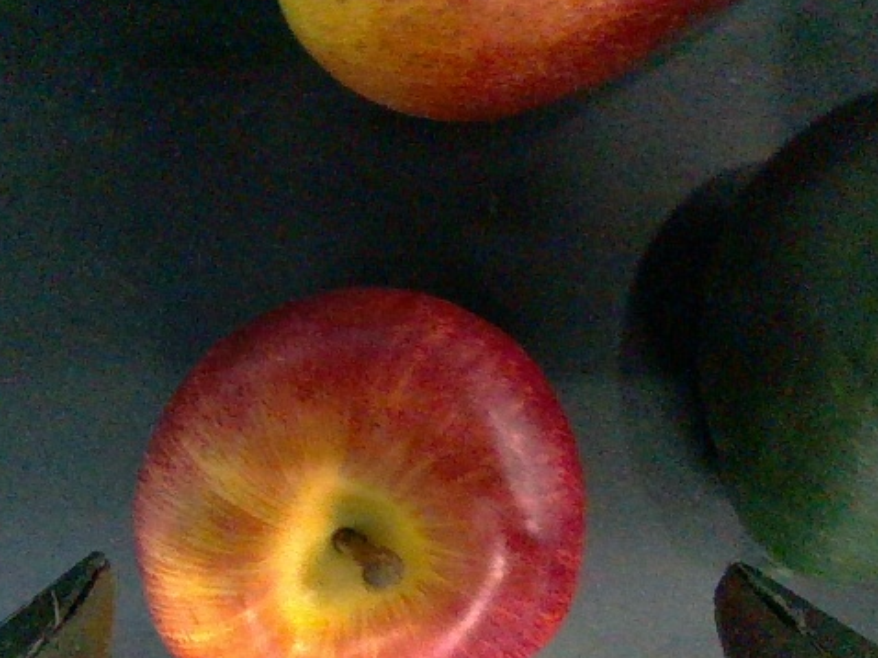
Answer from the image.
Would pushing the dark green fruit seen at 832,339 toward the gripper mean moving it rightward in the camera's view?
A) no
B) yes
A)
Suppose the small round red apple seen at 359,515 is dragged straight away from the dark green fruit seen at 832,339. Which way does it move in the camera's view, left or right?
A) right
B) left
B)
